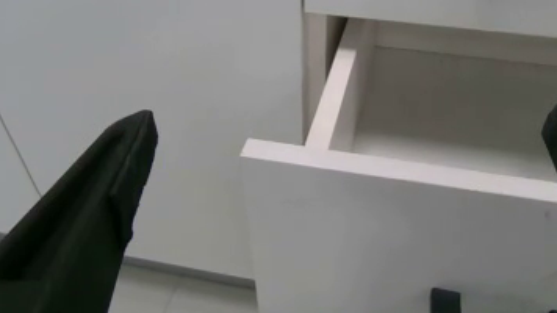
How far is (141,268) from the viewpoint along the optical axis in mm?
843

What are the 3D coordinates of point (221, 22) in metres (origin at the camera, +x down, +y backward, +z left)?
(-0.117, -0.455, 0.049)

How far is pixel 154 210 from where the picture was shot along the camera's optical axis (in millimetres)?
635

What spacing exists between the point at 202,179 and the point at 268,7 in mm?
225

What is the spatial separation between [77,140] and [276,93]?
24.5cm

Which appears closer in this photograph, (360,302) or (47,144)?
(360,302)

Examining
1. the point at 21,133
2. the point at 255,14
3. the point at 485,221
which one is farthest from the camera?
the point at 21,133

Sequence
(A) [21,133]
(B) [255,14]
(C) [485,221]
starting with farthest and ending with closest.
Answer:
(A) [21,133] > (B) [255,14] > (C) [485,221]

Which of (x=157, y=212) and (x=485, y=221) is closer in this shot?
(x=485, y=221)

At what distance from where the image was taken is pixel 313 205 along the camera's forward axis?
0.993 ft

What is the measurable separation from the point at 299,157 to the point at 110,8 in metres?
0.279

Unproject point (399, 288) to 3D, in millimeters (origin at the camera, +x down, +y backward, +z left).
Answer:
(88, -339, -81)

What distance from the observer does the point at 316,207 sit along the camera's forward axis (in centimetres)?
30.3

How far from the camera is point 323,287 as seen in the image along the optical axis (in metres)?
0.359

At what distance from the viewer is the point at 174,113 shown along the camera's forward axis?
532 mm

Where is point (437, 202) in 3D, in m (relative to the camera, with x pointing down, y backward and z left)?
(0.025, -0.275, -0.087)

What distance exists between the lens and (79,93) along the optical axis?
0.543 metres

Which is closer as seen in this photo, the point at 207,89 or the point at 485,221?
the point at 485,221

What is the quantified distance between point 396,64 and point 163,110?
0.305 metres

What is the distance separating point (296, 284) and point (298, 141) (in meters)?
0.188

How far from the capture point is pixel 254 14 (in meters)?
0.442

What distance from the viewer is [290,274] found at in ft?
1.174

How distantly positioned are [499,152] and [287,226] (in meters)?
0.335
